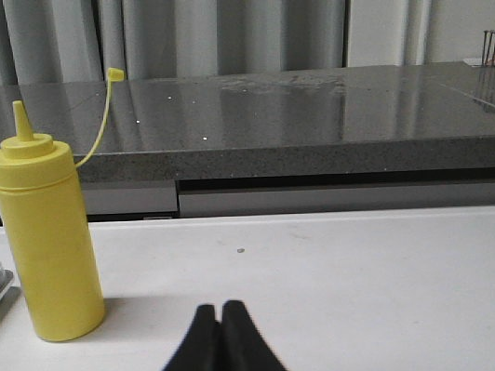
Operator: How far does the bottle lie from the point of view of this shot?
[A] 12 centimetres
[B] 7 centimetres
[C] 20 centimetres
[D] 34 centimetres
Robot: D
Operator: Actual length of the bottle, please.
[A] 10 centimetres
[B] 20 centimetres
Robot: B
